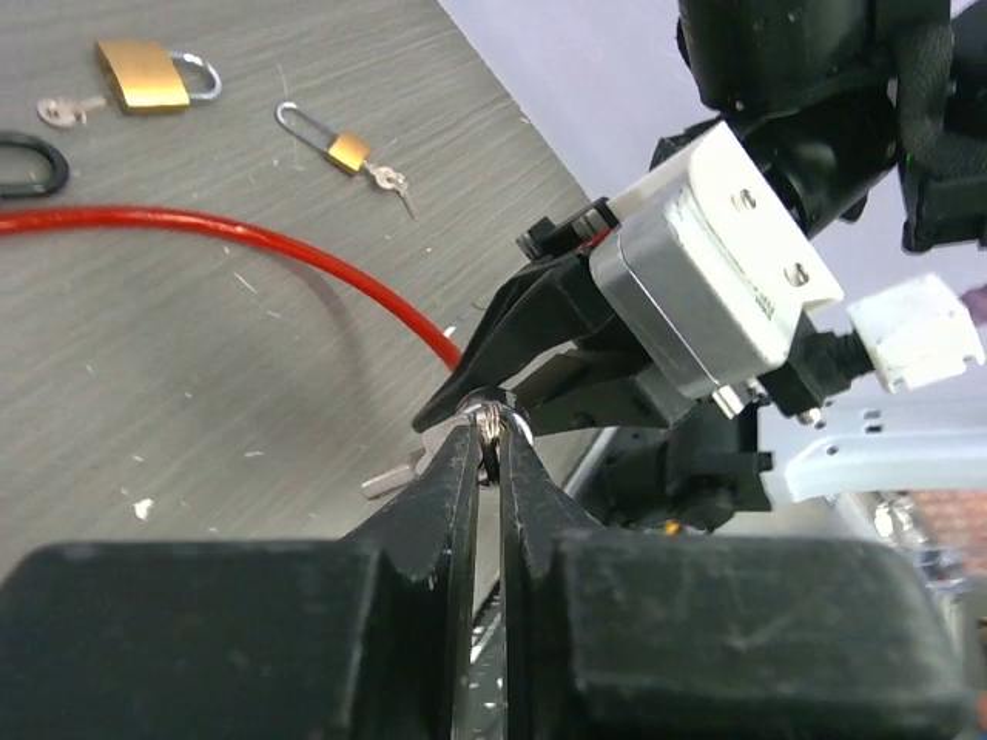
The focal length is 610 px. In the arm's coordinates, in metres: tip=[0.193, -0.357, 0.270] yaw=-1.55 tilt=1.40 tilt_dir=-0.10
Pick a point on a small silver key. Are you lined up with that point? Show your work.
Small silver key: pixel (491, 417)
Going straight down, the gripper lands at: (238, 576)
Error right in the image ≈ 0.006 m
Error up in the image ≈ 0.011 m
Image right, in the arm's axes = (cos(yaw), sin(yaw)) = (cos(-1.55), sin(-1.55)) = (0.021, -1.000)
Image up, in the arm's axes = (-sin(yaw), cos(yaw)) = (1.000, 0.021)
Move = error right × image right + error up × image up = 0.006 × (0.021, -1.000) + 0.011 × (1.000, 0.021) = (0.011, -0.006) m
Goal = tip + move = (0.193, -0.357) + (0.011, -0.006) = (0.204, -0.363) m
Length of the move = √(0.011² + (-0.006)²) = 0.013 m
Lined up (within 0.02 m)? 0.013 < 0.02, so yes
